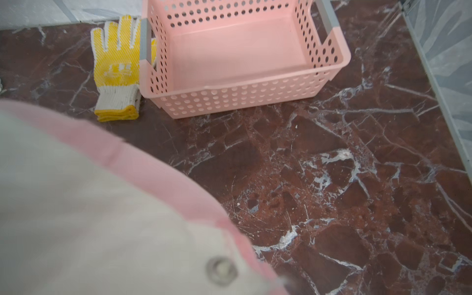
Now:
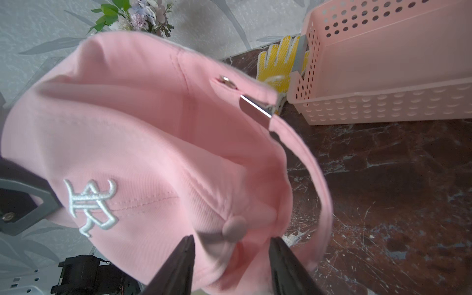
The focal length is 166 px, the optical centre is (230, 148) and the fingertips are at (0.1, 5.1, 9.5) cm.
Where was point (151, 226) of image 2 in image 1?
out of view
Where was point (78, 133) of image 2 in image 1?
out of view
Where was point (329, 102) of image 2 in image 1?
[186, 96]
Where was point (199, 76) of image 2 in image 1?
out of view
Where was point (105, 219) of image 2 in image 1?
out of view
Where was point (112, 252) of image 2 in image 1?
out of view
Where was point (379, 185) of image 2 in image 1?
[235, 162]
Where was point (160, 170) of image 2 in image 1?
out of view
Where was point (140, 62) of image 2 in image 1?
out of view
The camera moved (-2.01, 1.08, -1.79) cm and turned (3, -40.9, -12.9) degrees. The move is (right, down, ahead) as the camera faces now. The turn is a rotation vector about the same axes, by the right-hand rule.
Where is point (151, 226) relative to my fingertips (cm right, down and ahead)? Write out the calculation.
Match in image 1: out of view, so can't triangulate
Estimated depth: about 13.4 cm
Right of the camera: about -6.4 cm
Down from the camera: about 5.9 cm
Offset = (right, down, depth) - fingertips = (-6.4, 5.9, 13.4) - (0.1, 5.1, 9.5) = (-6.5, 0.8, 3.9) cm
Would closing now pinch that exact spot? no
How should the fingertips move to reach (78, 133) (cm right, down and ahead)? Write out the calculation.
Match in image 1: out of view, so can't triangulate
Estimated depth: about 11.2 cm
Right of the camera = (x - centre x) * depth / focal length = (78 - 230) * 11.2 / 166 = -10.3 cm
Down from the camera = (y - centre y) * depth / focal length = (133 - 148) * 11.2 / 166 = -1.0 cm
Offset = (right, down, depth) - fingertips = (-10.3, -1.0, 11.2) - (0.1, 5.1, 9.5) = (-10.4, -6.1, 1.7) cm
Would closing now pinch that exact spot? no
